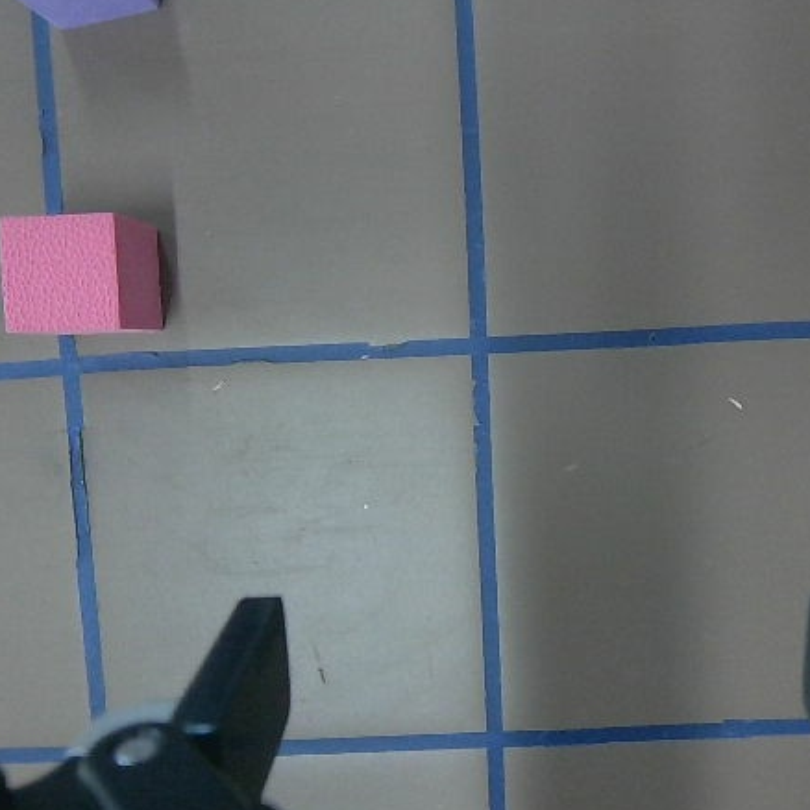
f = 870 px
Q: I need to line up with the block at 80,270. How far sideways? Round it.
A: The TCP must translate sideways to align with the block at 80,270, by 22 cm to the left.
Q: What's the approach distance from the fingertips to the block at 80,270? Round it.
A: Only counting the approach direction, the block at 80,270 is forward of the fingertip plane by 29 cm.
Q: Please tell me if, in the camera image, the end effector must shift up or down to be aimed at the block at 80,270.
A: To point right at the block at 80,270, the image-frame shift for the gripper is up.
